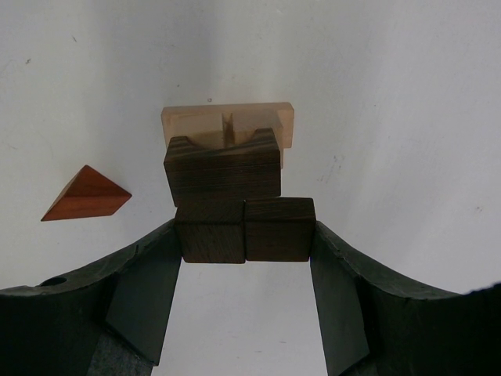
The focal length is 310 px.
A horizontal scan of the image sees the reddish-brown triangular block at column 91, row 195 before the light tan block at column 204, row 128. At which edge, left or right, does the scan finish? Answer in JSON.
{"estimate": "right"}

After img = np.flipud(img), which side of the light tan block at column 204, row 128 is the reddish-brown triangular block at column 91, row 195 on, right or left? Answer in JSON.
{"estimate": "left"}

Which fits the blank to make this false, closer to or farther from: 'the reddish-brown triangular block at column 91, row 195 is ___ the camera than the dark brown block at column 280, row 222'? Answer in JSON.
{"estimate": "closer to"}

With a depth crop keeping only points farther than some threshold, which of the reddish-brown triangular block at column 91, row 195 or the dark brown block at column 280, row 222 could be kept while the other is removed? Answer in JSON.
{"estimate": "the reddish-brown triangular block"}

